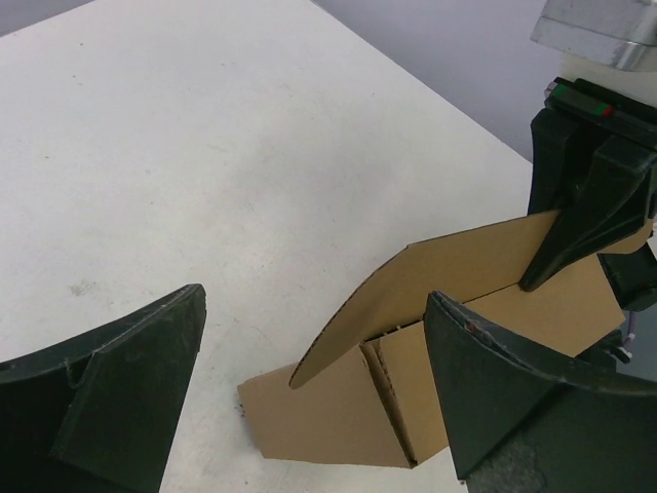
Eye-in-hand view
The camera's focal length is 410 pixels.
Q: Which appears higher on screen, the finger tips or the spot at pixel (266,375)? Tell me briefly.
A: In the shot, the finger tips appear higher than the spot at pixel (266,375).
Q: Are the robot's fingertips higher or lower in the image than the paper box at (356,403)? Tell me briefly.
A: The robot's fingertips are higher in the image.
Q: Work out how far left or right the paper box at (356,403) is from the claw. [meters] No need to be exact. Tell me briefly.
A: About 0.02 metres to the right, I think.
